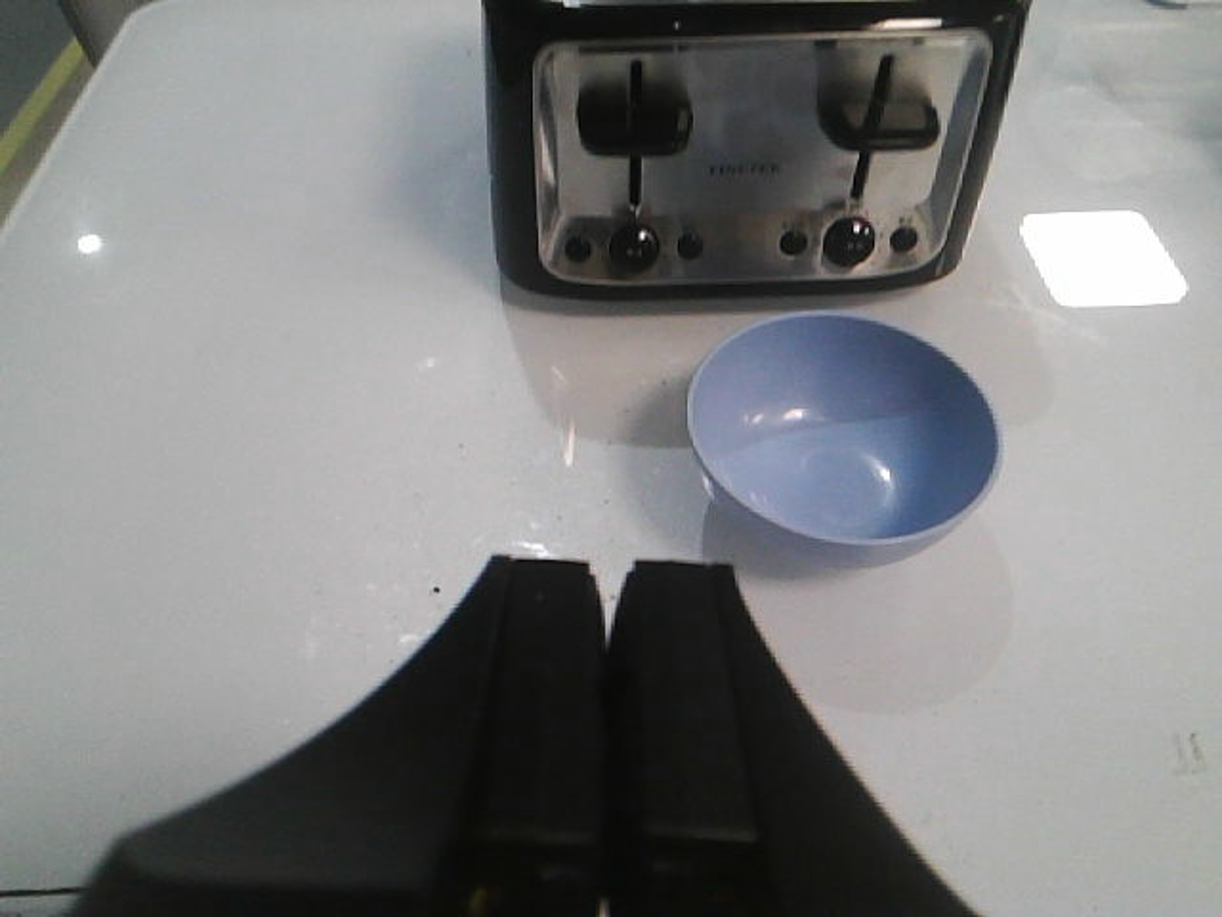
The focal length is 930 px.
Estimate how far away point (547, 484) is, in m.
0.46
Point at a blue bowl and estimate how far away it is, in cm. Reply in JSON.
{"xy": [844, 436], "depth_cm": 46.5}
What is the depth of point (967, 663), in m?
0.39
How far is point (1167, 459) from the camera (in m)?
0.46
